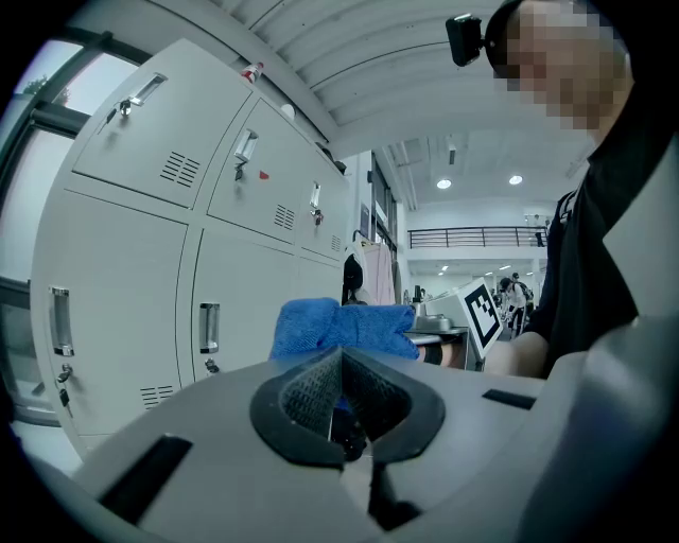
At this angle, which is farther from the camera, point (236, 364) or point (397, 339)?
point (236, 364)

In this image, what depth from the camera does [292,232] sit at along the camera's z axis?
0.48 m

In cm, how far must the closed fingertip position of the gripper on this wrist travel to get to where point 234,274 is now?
33.3

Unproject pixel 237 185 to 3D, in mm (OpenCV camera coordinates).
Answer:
(-245, -205, 317)

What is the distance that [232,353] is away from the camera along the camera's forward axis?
30.6cm

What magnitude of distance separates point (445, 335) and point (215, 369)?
41.6 centimetres

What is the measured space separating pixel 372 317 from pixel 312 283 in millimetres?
480

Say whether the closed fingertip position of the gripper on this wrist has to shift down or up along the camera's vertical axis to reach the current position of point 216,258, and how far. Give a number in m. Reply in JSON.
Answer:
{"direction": "up", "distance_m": 0.080}

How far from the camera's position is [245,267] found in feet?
1.15

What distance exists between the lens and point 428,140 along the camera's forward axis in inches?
119.09

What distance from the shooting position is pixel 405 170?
13.015 ft

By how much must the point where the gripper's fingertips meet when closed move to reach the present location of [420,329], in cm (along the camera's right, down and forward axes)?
(7.2, 0.5, 3.5)

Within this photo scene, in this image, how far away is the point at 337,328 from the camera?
97mm

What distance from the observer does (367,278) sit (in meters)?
1.37

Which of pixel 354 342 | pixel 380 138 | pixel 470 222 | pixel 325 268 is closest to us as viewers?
pixel 354 342

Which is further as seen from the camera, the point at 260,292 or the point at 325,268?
the point at 325,268

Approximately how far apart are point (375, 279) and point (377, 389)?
1372 millimetres

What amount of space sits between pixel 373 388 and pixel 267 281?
398 millimetres

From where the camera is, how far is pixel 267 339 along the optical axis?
396 mm

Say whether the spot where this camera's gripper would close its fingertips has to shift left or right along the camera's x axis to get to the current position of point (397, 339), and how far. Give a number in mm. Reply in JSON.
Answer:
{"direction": "right", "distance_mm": 31}

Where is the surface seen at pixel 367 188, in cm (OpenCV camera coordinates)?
(42.4, -126.9, 227.9)

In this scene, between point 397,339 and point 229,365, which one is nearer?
point 397,339

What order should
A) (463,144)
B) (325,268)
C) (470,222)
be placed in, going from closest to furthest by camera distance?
(325,268) < (463,144) < (470,222)

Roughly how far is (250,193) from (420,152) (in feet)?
15.92

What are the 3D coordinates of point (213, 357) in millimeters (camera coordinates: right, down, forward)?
(-271, 188, 266)

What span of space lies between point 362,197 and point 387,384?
2346 millimetres

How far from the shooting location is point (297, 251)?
19.87 inches
